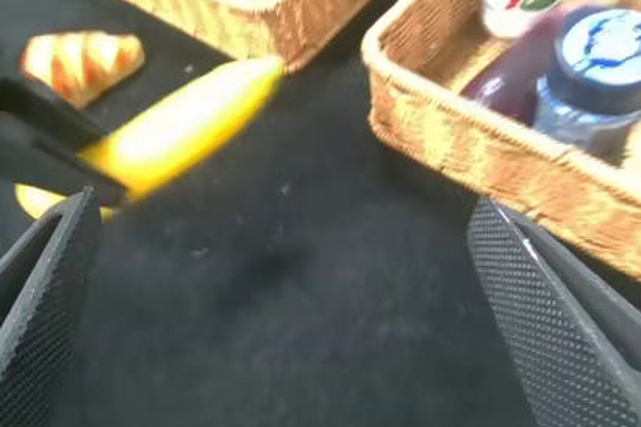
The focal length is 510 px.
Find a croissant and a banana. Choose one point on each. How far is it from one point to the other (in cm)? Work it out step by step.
Croissant: pixel (78, 63), depth ≈ 43.3 cm
Banana: pixel (172, 136), depth ≈ 25.5 cm
Gap across the image ≈ 14.5 cm
Depth gap = 43.3 − 25.5 = 17.8 cm
Distance = √(gap across the image² + depth gap²) = √(14.5² + 17.8²) = 23.0 cm
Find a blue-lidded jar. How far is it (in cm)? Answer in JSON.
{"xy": [616, 47], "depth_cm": 22.7}
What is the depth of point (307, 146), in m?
0.367
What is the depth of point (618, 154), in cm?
25.7
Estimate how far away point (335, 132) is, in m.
0.366
